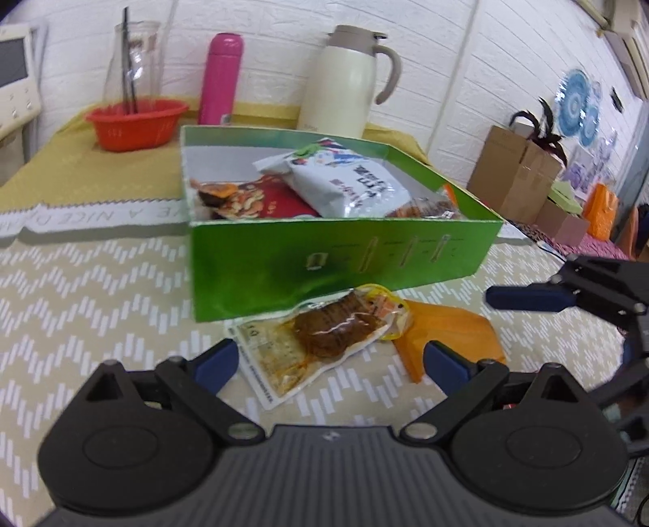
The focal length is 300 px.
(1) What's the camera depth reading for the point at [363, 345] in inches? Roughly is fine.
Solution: ~7 inches
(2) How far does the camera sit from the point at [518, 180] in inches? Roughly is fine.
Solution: ~28 inches
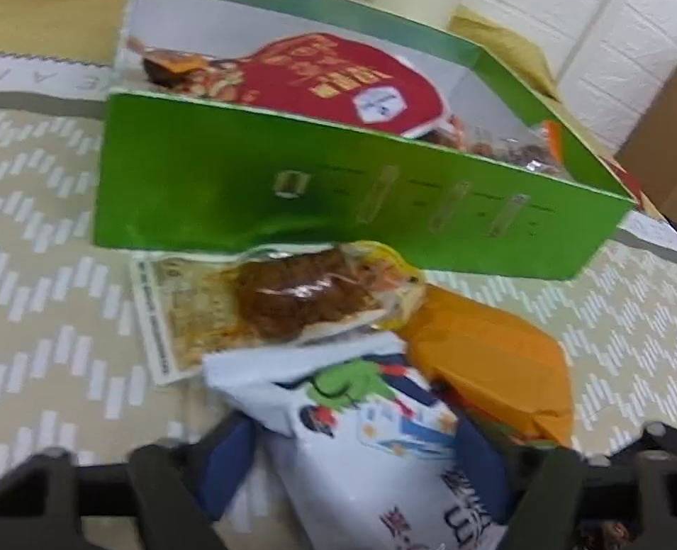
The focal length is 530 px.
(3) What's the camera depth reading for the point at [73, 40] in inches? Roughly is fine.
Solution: ~12 inches
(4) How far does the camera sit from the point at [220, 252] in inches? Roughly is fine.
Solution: ~9 inches
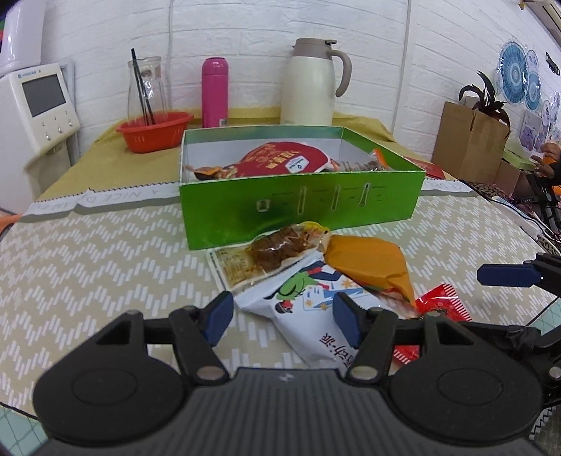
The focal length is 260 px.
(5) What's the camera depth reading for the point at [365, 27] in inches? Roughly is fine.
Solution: ~22 inches
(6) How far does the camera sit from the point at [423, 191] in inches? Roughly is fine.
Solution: ~16 inches
